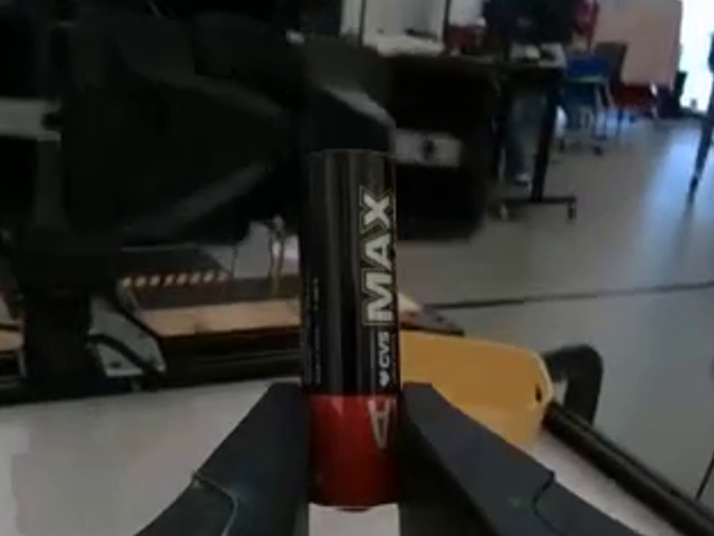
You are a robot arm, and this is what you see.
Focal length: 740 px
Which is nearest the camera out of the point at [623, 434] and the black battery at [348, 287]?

The black battery at [348, 287]

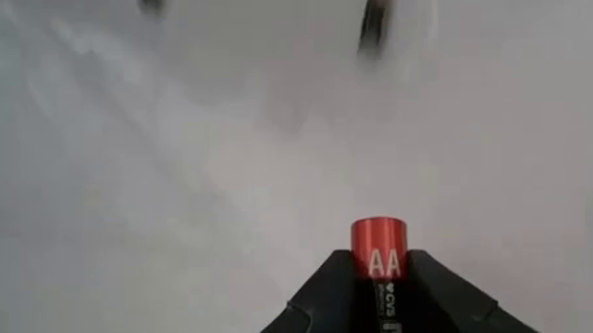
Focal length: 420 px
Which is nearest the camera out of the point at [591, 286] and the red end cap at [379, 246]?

The red end cap at [379, 246]

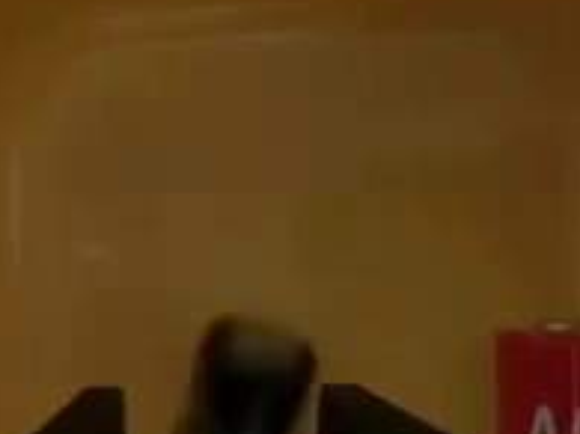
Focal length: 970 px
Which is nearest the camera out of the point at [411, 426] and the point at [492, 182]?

The point at [411, 426]

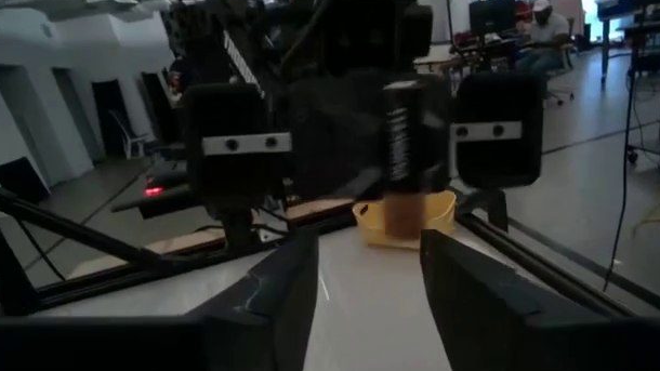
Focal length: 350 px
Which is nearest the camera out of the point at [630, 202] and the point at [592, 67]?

The point at [630, 202]

